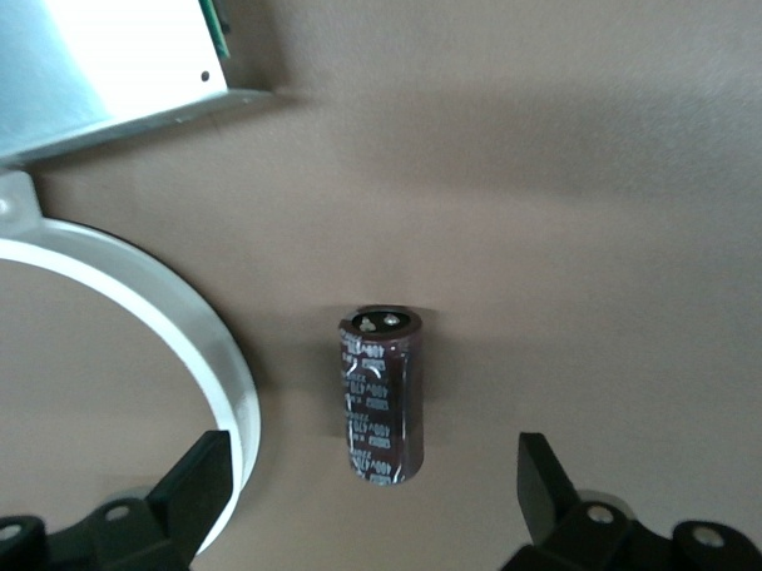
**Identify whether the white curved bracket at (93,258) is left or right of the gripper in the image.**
left

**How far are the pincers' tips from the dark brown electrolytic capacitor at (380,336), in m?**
0.042

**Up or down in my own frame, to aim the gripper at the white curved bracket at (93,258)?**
up

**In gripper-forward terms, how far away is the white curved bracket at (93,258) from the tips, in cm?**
0.9

